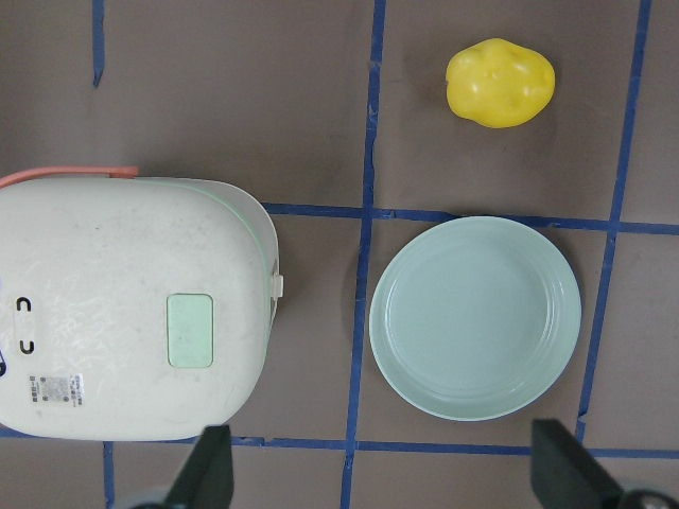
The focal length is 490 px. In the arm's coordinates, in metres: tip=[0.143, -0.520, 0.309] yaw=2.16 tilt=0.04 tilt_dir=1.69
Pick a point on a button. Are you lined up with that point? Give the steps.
Button: at (189, 310)
Where the gripper would land: (345, 276)
Gap right in the picture ≈ -0.096 m
Gap up in the picture ≈ 0.013 m, after correcting for the viewing angle (in raw pixels, the point is below the landing spot)
Picture right, in the arm's axes = (cos(yaw), sin(yaw)) = (cos(2.16), sin(2.16)) = (-0.556, 0.831)
Picture up, in the arm's axes = (-sin(yaw), cos(yaw)) = (-0.831, -0.556)
Move = gap right · picture right + gap up · picture up = -0.096 · (-0.556, 0.831) + 0.013 · (-0.831, -0.556) = (0.043, -0.087) m
New position = tip + move = (0.143, -0.520) + (0.043, -0.087) = (0.186, -0.607) m
Distance to move = √(0.043² + (-0.087)²) = 0.097 m
Lined up (within 0.02 m)? 0.097 ≥ 0.02, so no
